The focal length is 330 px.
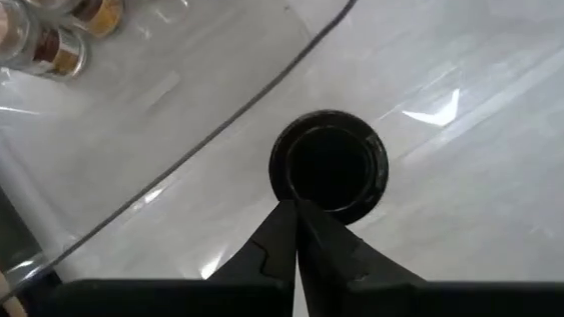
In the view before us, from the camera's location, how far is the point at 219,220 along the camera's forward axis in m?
0.23

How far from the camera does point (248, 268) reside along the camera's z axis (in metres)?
0.06

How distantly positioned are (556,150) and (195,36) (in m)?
0.26

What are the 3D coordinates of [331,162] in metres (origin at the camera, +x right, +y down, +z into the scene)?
(0.018, 0.001, 0.121)

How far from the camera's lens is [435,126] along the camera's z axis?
22.2cm

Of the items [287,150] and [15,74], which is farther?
[15,74]

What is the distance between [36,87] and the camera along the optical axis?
23.8cm

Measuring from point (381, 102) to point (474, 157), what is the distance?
0.07 m

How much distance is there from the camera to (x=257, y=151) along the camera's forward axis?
9.02 inches

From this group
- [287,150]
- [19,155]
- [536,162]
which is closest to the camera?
[287,150]

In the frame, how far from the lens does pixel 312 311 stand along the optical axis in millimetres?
85

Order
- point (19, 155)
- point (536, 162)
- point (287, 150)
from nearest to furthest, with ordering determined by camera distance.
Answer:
point (287, 150) → point (536, 162) → point (19, 155)

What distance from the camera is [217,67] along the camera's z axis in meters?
0.23

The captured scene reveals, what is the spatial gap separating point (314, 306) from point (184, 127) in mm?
178

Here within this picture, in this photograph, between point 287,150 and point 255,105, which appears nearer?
point 287,150

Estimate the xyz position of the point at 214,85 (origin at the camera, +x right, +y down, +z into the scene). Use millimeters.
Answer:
(-48, -52, 229)

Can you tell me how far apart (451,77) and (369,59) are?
2.19 inches

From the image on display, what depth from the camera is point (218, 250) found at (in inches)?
9.18

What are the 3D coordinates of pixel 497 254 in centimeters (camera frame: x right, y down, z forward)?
(14.5, 6.5, 22.2)

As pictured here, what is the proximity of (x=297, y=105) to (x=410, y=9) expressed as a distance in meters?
0.10

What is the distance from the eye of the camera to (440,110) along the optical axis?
221mm

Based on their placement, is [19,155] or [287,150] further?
[19,155]

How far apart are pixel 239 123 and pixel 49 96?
0.488ft
